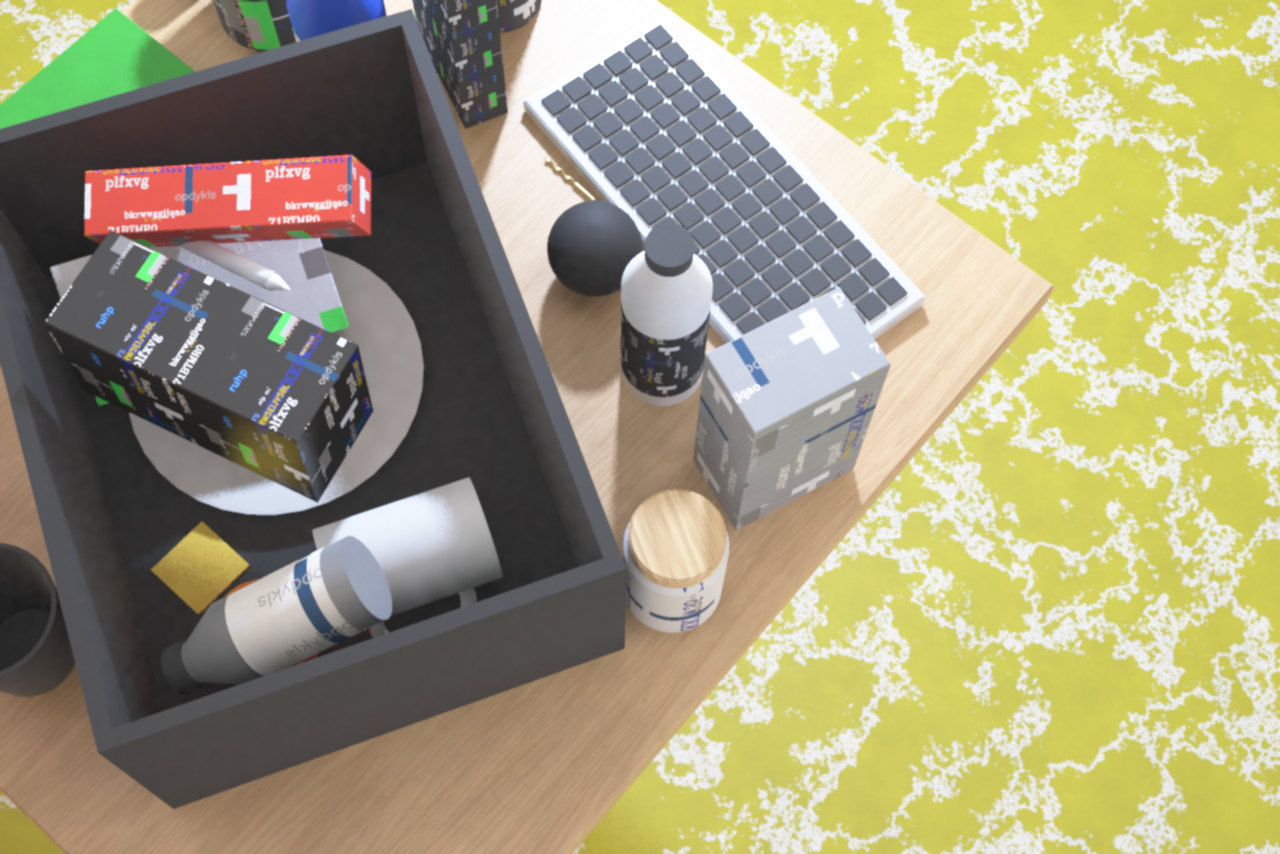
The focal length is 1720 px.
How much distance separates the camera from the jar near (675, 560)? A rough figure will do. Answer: From the lens, the jar near (675, 560) is about 1027 millimetres away.
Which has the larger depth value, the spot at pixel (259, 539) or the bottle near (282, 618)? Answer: Between the spot at pixel (259, 539) and the bottle near (282, 618), the object deeper in the scene is the spot at pixel (259, 539).
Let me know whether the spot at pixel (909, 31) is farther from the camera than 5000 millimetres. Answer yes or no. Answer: No
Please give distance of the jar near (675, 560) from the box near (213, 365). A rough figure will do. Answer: Measured point to point, the jar near (675, 560) and the box near (213, 365) are 293 millimetres apart.
